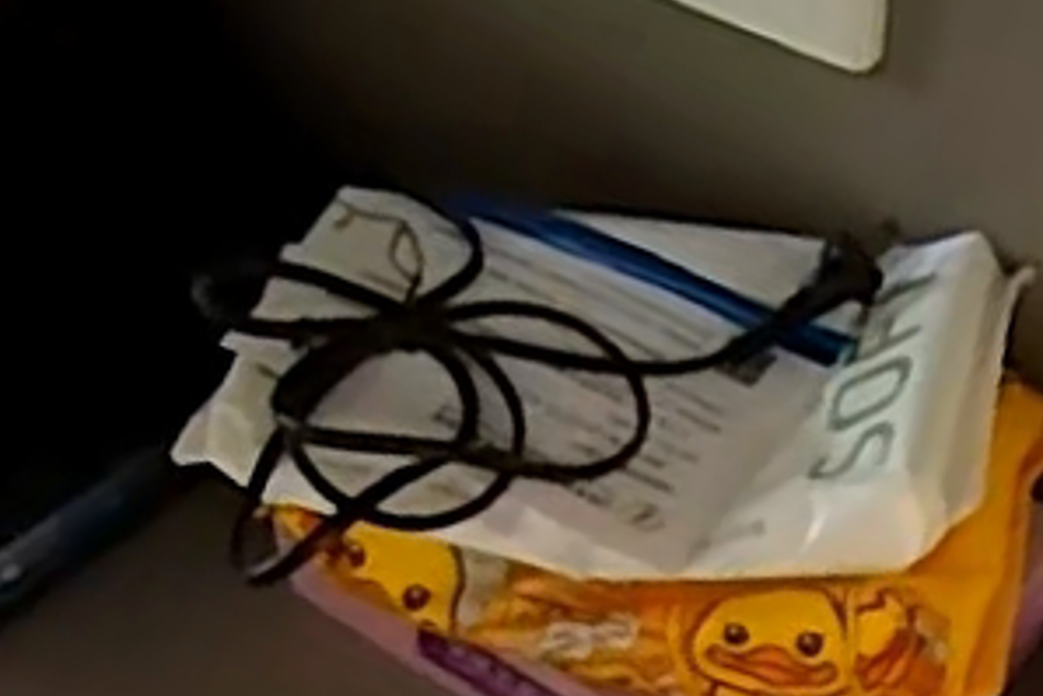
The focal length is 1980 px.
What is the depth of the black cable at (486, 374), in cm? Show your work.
Opposite edges: (247, 476), (882, 276)
True span ≈ 18.6 cm
Apparent span = √((882 − 247)² + (476 − 276)²) = 666 px
Distance = focal length × true span / apparent span = 1980 × 18.6 / 666 = 55.3 cm
